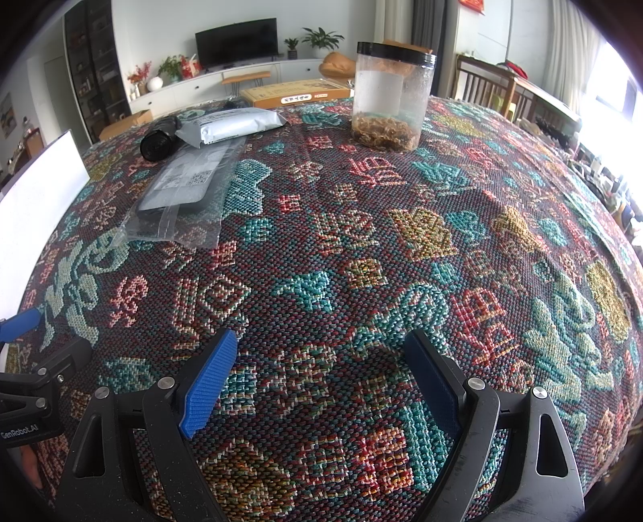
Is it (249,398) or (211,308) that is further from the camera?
(211,308)

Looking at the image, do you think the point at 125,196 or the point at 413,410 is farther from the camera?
the point at 125,196

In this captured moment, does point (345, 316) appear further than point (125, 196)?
No

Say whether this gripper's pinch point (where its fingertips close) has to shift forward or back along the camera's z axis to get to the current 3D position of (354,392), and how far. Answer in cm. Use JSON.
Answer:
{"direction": "back", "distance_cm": 2.7}

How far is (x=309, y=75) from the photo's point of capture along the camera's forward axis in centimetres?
204.6

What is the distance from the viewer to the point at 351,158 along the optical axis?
9.04 inches

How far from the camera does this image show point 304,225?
16.8cm

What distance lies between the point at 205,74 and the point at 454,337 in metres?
2.969

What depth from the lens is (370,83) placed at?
7.84 inches

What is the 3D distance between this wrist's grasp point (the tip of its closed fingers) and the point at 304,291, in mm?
25

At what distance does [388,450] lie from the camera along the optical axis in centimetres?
8.4

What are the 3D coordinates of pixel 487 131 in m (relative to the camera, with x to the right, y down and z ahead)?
(0.319, -0.254, 0.335)

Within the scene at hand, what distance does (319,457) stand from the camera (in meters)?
0.083

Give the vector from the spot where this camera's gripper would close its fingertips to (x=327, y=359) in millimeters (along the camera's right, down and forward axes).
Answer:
(3, 8, -17)

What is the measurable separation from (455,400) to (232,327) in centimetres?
10.7

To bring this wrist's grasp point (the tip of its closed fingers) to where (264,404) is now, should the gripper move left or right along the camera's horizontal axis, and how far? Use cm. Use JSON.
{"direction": "left", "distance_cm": 2.6}

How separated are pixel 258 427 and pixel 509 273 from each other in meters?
0.182

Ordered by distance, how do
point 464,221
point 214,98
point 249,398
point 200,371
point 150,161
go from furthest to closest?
point 214,98, point 150,161, point 464,221, point 249,398, point 200,371

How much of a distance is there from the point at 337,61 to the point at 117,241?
7.056ft

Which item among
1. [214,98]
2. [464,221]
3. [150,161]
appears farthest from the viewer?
[214,98]

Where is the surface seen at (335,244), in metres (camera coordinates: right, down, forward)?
(0.011, -0.013, 0.157)

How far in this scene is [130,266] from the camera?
0.489 feet

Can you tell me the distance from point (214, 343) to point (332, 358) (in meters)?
0.055

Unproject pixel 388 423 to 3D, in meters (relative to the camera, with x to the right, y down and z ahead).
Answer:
(0.032, 0.071, 0.092)

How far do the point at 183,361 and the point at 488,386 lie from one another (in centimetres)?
13.7

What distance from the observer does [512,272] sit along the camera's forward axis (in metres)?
0.138

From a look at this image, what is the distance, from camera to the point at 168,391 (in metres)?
0.062
